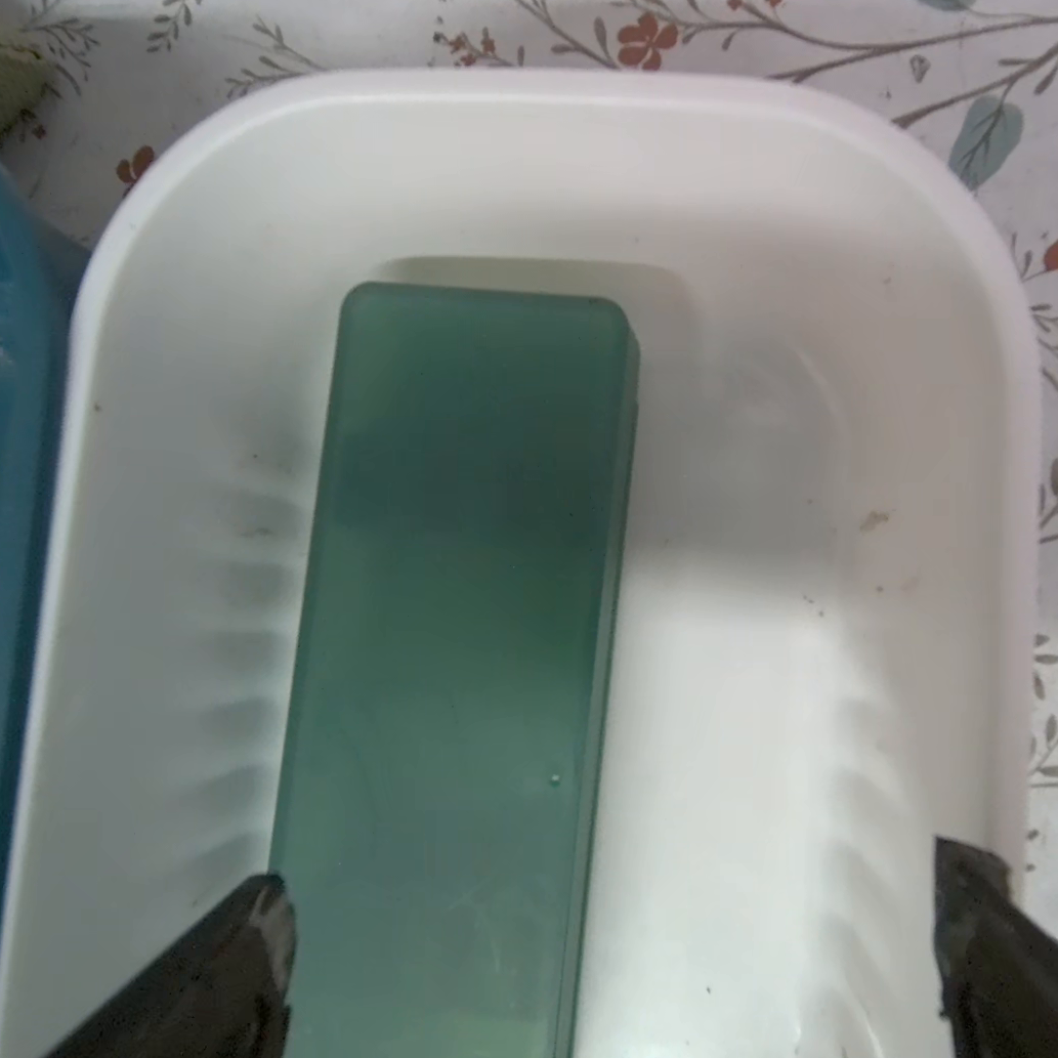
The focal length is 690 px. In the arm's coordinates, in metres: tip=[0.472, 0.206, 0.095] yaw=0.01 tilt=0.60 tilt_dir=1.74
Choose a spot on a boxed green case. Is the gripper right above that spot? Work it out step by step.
Boxed green case: pixel (458, 619)
Spot straight below the gripper: (650, 789)
Gap right in the image: about -0.041 m
Gap up in the image: about 0.038 m
Image right, in the arm's axes = (cos(yaw), sin(yaw)) = (cos(0.01), sin(0.01)) = (1.000, 0.010)
Image up, in the arm's axes = (-sin(yaw), cos(yaw)) = (-0.010, 1.000)
Move = gap right * image right + gap up * image up = -0.041 * (1.000, 0.010) + 0.038 * (-0.010, 1.000) = (-0.041, 0.038) m
New position = tip + move = (0.472, 0.206) + (-0.041, 0.038) = (0.431, 0.244) m
Length of the move = sqrt((-0.041)^2 + 0.038^2) = 0.056 m
Lined up (within 0.02 m)? 0.056 >= 0.02, so no
